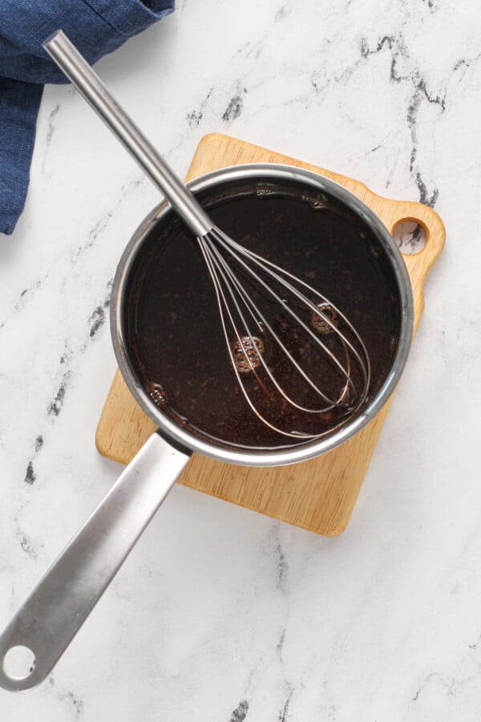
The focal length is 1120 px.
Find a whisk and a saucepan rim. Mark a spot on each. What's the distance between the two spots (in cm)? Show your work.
Whisk: pixel (249, 294), depth ≈ 64.5 cm
Saucepan rim: pixel (261, 454), depth ≈ 62.9 cm
Difference across the image ≈ 9.1 cm
Depth difference = 64.5 - 62.9 = 1.6 cm
Straight-line distance = sqrt(difference across the image^2 + depth difference^2) = sqrt(9.1^2 + 1.6^2) = 9.2 cm
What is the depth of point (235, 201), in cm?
64.0
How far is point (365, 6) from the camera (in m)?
0.747
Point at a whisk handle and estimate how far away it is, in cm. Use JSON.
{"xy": [127, 131], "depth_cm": 56.4}
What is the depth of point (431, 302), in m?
0.739
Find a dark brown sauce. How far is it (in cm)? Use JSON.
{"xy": [197, 332], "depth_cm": 64.1}
